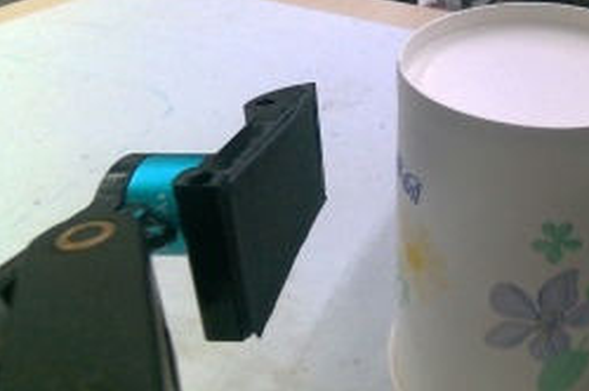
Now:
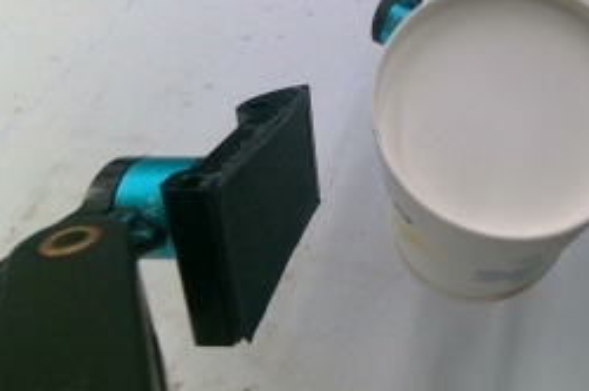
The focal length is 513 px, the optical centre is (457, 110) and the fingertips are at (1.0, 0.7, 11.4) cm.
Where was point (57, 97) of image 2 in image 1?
[77, 193]
